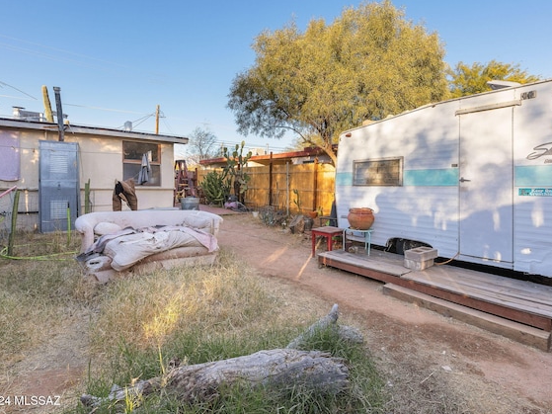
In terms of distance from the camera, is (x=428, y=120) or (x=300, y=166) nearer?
(x=428, y=120)

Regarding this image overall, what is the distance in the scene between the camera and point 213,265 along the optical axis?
5.33 metres

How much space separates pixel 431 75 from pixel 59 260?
10573 millimetres

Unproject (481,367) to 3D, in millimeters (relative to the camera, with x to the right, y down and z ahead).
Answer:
(1804, 1405, 2518)

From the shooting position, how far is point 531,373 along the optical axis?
242 cm

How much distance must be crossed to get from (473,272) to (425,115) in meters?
2.63

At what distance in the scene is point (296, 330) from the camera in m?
2.73

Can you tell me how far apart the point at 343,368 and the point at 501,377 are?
1.56 metres

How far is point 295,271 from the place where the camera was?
5.62 metres

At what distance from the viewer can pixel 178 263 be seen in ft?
16.1

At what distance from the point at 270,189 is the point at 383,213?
27.4 feet

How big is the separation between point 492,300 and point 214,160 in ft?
55.5

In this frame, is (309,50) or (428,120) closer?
(428,120)

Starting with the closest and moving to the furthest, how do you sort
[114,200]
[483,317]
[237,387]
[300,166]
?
[237,387] → [483,317] → [114,200] → [300,166]

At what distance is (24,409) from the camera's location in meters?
2.01

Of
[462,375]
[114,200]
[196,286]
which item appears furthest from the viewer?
[114,200]

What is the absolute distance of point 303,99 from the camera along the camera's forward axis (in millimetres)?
9507

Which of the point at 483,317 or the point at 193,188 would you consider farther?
the point at 193,188

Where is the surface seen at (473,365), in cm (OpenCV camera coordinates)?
(175, 140, 254)

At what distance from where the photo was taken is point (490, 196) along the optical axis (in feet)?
13.3

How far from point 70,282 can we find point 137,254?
881mm

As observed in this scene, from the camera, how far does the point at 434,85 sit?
361 inches

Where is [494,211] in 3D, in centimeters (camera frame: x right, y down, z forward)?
(305, 7, 402)
